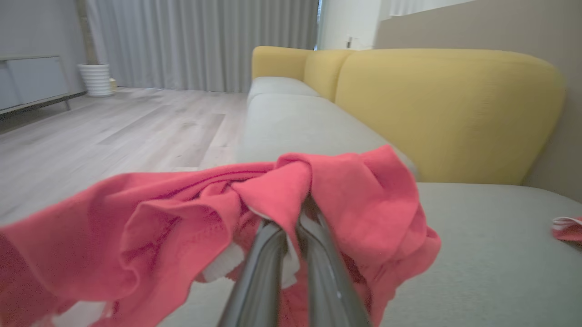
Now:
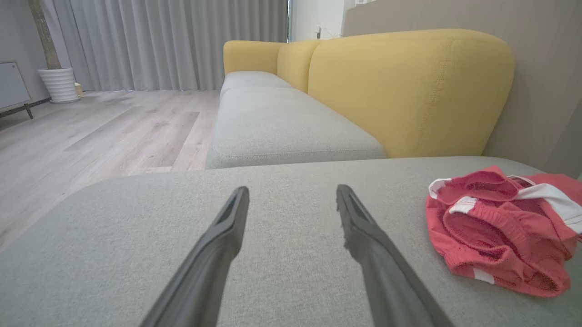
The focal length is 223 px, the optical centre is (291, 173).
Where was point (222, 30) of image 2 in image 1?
[252, 35]
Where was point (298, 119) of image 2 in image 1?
[328, 132]
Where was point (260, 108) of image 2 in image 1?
[290, 118]
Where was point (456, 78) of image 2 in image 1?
[502, 103]
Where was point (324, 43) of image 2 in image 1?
[356, 54]
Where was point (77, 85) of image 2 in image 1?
[112, 81]
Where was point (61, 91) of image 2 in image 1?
[97, 86]
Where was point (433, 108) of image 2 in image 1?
[474, 132]
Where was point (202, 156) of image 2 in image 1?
[226, 159]
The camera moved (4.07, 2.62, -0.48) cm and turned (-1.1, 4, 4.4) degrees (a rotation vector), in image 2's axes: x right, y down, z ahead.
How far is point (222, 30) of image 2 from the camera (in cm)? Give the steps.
Same point in image 1: (252, 35)
Lens distortion: small
Corrected for the turn = (252, 35) rotated by (1.1, -4, -4.4) degrees = (224, 31)
Parallax in x = 224 − 222 = 2 px, too small to triangulate
Estimated depth ≈ 318.1 cm
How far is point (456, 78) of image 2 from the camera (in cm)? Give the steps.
Same point in image 1: (502, 103)
Lens distortion: too large to triangulate
Estimated depth ≈ 58.2 cm
